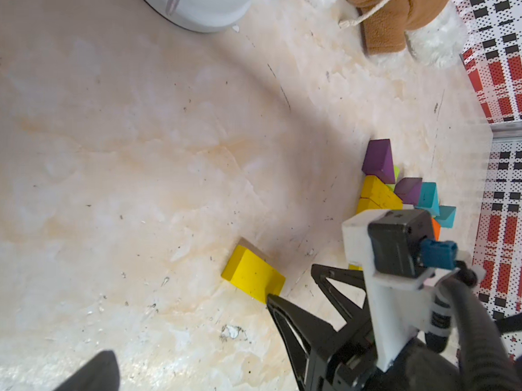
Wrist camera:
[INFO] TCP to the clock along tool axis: 6.7 inches.
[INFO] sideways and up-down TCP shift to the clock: 1.2 inches to the left, 4.2 inches up.
